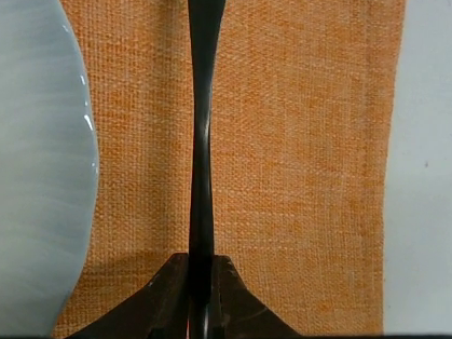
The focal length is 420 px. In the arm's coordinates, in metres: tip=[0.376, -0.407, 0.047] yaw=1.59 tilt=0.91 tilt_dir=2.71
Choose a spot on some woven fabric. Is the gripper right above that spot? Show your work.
Woven fabric: at (311, 29)
Where the gripper would land: (207, 262)
Gap right in the picture ≈ 0.063 m
Gap up in the picture ≈ 0.095 m
Picture right, in the arm's axes = (cos(yaw), sin(yaw)) = (cos(1.59), sin(1.59)) = (-0.019, 1.000)
Picture up, in the arm's axes = (-sin(yaw), cos(yaw)) = (-1.000, -0.019)
Move = gap right * picture right + gap up * picture up = 0.063 * (-0.019, 1.000) + 0.095 * (-1.000, -0.019) = (-0.096, 0.061) m
Goal = tip + move = (0.376, -0.407) + (-0.096, 0.061) = (0.280, -0.346) m
Distance to move = sqrt((-0.096)^2 + 0.061^2) = 0.114 m
Lined up (within 0.02 m)? 0.114 >= 0.02, so no
